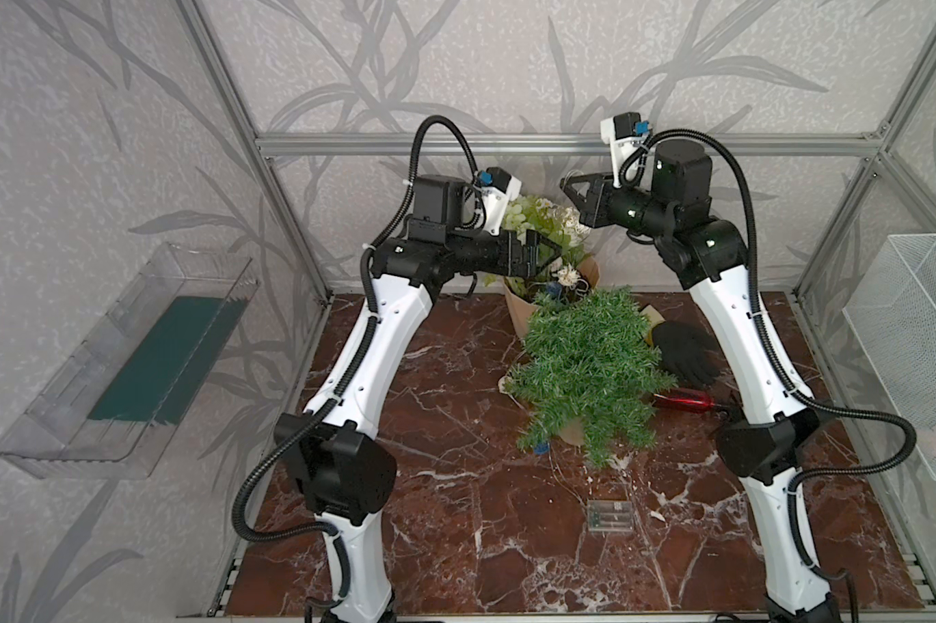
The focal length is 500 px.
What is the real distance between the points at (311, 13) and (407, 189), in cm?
43.7
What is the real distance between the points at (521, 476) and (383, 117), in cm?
71.6
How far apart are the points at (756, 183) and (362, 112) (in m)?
0.804
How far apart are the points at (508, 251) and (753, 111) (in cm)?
59.1
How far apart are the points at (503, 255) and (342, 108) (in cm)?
49.4
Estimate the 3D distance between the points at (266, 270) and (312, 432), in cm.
65.3
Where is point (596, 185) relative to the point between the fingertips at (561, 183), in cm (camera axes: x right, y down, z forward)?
4.2, 3.1, -9.3
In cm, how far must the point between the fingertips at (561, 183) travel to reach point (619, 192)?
11.2
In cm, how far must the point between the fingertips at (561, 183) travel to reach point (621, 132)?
12.4
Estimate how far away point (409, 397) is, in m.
1.046
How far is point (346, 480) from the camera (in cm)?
50.1
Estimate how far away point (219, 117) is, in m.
0.886
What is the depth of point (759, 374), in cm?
56.5
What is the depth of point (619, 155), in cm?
66.9
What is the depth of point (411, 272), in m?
0.573
